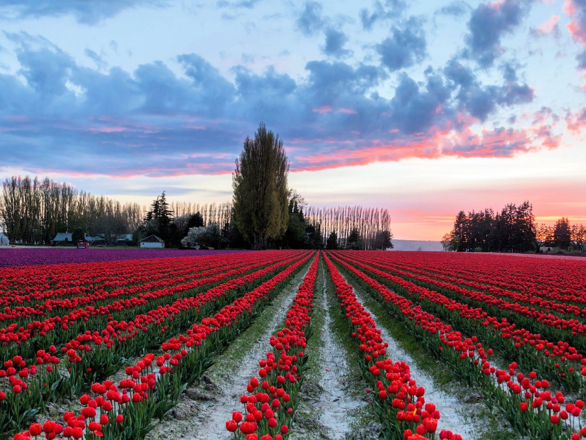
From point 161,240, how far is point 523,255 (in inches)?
2475

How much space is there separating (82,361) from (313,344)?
4388 millimetres

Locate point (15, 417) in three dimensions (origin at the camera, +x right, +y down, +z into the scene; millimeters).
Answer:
(-2777, 1969, 3760)

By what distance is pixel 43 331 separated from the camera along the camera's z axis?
19.4 feet

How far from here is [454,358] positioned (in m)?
5.74

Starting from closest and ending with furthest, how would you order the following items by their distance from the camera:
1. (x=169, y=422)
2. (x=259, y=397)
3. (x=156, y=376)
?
1. (x=259, y=397)
2. (x=169, y=422)
3. (x=156, y=376)

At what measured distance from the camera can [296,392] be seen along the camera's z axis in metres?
4.59

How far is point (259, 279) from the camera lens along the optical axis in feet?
51.6

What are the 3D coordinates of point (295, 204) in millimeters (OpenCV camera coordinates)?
(519, -3195, 78562)

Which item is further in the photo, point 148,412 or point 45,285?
point 45,285

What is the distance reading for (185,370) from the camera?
5109 millimetres

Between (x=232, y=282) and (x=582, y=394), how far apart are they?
31.7 ft

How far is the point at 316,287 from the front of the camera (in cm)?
1594

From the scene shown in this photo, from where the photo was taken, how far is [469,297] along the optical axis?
11023mm

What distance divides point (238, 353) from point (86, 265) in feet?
44.7

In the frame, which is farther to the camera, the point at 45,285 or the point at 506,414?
the point at 45,285

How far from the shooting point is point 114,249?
143 feet

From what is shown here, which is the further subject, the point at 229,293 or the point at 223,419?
the point at 229,293

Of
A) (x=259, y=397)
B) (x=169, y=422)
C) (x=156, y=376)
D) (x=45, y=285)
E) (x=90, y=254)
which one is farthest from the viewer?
(x=90, y=254)

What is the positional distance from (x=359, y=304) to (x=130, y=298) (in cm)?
602

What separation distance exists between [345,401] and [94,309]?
554 centimetres

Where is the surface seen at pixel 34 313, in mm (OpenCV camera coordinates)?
(-5291, 1915, 7707)

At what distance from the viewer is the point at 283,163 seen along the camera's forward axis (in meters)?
60.2
